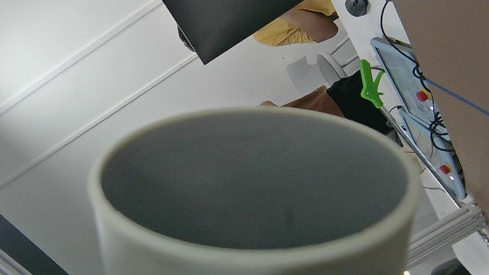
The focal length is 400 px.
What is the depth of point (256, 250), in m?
0.151
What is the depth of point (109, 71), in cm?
267.4
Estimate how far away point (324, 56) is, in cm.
240.9
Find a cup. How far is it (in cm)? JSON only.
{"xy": [258, 202], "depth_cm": 14.9}
